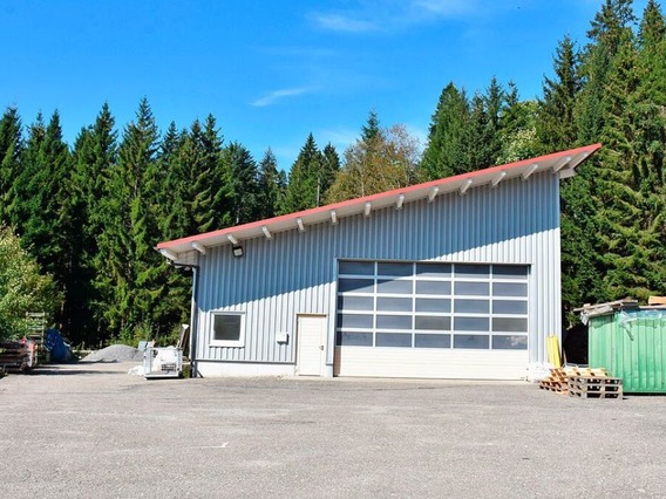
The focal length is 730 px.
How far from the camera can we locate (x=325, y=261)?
22.2m

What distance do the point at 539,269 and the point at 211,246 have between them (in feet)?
32.9

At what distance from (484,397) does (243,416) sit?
6.40 m

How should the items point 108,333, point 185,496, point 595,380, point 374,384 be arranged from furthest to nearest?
point 108,333, point 374,384, point 595,380, point 185,496

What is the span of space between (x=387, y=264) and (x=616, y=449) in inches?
531

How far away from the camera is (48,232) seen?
4576 cm

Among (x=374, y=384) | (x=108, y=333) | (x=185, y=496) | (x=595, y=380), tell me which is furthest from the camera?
(x=108, y=333)

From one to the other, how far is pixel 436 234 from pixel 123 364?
1673 cm

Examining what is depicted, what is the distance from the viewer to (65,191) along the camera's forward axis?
1973 inches

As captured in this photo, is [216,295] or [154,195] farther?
[154,195]

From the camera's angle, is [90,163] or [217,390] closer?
[217,390]

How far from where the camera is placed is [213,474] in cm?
748

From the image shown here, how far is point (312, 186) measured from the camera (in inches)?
2672

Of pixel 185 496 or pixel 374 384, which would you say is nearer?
pixel 185 496

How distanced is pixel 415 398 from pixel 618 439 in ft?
20.6

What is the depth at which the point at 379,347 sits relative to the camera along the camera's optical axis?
22.2m

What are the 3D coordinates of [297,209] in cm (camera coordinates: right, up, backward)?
(-324, 367, -6621)

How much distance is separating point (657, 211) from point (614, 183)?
2.62m

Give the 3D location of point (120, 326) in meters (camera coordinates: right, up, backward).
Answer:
(-13.34, -4.82, -46.04)

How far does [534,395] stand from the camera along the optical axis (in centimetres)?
1719

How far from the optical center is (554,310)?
22098 mm

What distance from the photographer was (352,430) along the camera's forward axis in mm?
10793

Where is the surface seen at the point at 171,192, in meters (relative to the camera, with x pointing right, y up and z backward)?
(-10.57, 3.73, -48.08)
